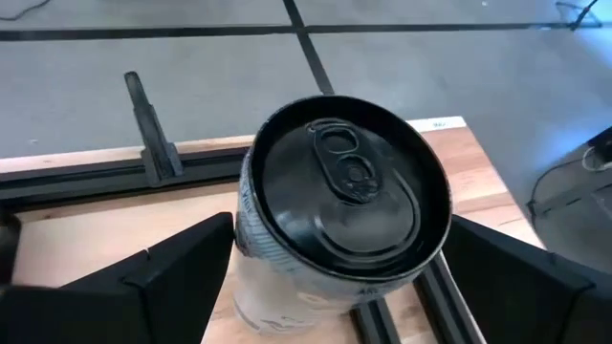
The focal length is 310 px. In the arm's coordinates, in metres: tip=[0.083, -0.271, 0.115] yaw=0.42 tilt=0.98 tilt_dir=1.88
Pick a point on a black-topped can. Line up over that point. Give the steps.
Black-topped can: pixel (345, 208)
Going straight down, the gripper lands at: (340, 226)
Error right in the image ≈ -0.007 m
Error up in the image ≈ -0.011 m (measured in the arm's xy plane; from this camera angle, the point appears above the landing spot)
Image right, in the arm's axes = (cos(yaw), sin(yaw)) = (cos(0.42), sin(0.42)) = (0.913, 0.408)
Image up, in the arm's axes = (-sin(yaw), cos(yaw)) = (-0.408, 0.913)
Move = error right × image right + error up × image up = -0.007 × (0.913, 0.408) + (-0.011) × (-0.408, 0.913) = (-0.002, -0.013) m
Target = tip + move = (0.083, -0.271) + (-0.002, -0.013) = (0.081, -0.284) m
Distance to move = √((-0.002)² + (-0.013)²) = 0.013 m
Lined up before the move (within 0.02 m)? 0.013 < 0.02, so yes
